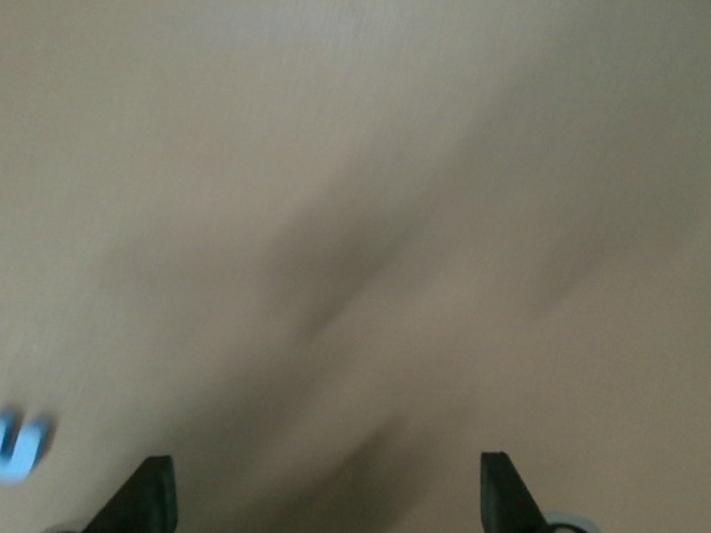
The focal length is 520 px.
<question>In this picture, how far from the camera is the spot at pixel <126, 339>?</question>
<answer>Approx. 21.2 cm.</answer>
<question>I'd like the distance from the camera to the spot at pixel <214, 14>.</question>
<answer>Approx. 18.9 cm.</answer>
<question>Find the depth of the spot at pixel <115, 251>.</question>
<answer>Approx. 20.4 cm.</answer>
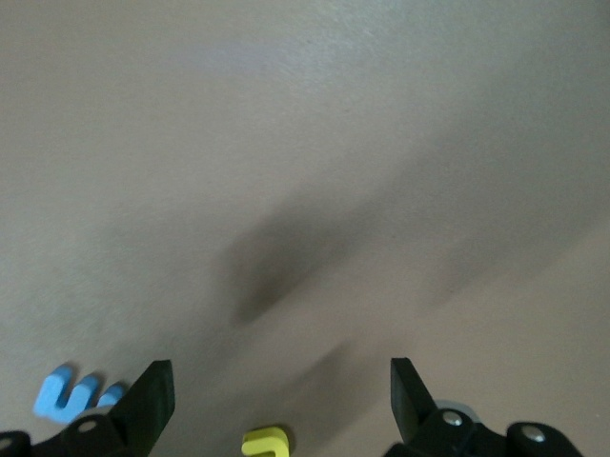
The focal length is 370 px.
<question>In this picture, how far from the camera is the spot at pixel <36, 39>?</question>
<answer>Approx. 16.0 cm.</answer>
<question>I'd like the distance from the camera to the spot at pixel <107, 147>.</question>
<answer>Approx. 16.9 cm.</answer>
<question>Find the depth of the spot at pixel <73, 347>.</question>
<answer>Approx. 18.6 cm.</answer>
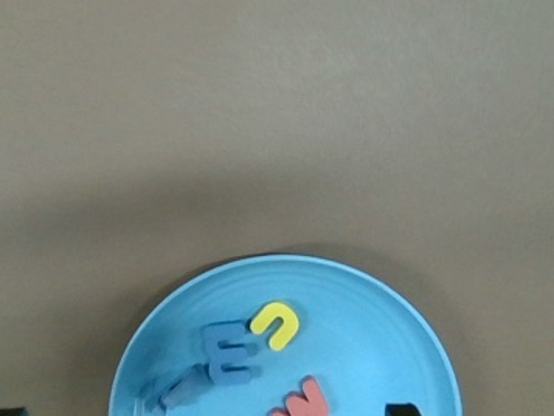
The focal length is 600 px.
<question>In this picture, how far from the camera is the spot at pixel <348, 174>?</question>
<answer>Approx. 34.7 cm.</answer>
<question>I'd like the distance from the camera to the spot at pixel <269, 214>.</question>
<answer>Approx. 34.9 cm.</answer>
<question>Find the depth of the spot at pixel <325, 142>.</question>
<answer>Approx. 34.4 cm.</answer>
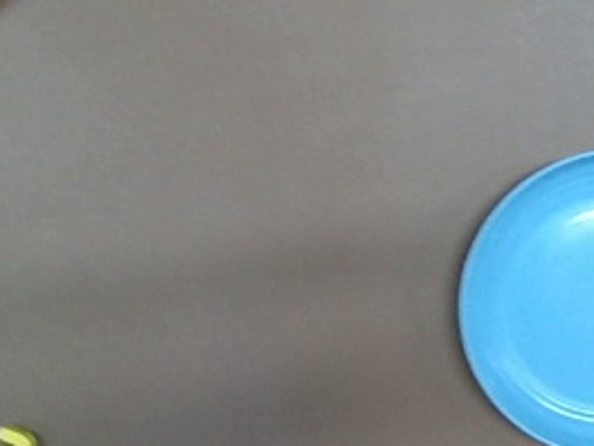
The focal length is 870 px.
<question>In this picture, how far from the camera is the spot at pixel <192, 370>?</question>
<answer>Approx. 59.3 cm.</answer>
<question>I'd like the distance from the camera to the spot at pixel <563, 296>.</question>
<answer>Approx. 53.6 cm.</answer>
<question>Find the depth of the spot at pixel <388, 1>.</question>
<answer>Approx. 54.4 cm.</answer>
